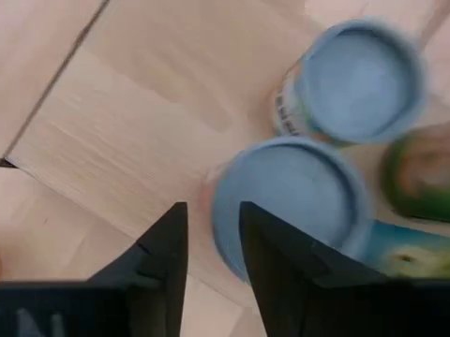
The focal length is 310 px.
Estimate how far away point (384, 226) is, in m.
0.19
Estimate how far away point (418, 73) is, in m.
0.16
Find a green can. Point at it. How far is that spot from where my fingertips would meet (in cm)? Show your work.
Where the fingertips would meet: pixel (213, 220), depth ~ 10.9 cm
Green can: pixel (433, 160), depth ~ 16.9 cm
Forward = object depth - fingertip depth = 16.9 - 10.9 = 6.0 cm
Right of the fingertips ~ 12.9 cm
Down from the fingertips ~ -2.3 cm
Straight-line distance = sqrt(forward**2 + right**2 + down**2) = sqrt(6.0**2 + 12.9**2 + (-2.3)**2) = 14.4 cm
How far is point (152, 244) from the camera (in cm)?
7.4
